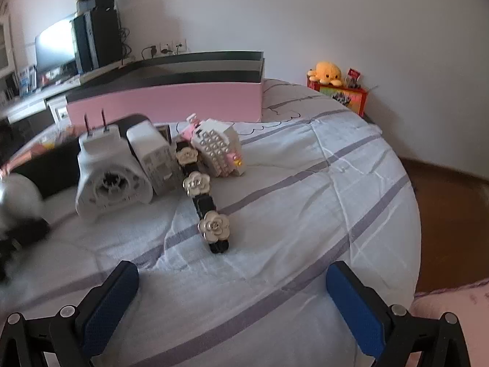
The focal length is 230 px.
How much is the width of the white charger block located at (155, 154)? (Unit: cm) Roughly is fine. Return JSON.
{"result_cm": 2}
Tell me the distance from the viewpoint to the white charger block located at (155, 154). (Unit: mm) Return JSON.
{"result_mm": 135}
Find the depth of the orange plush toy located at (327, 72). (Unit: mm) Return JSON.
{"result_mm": 937}
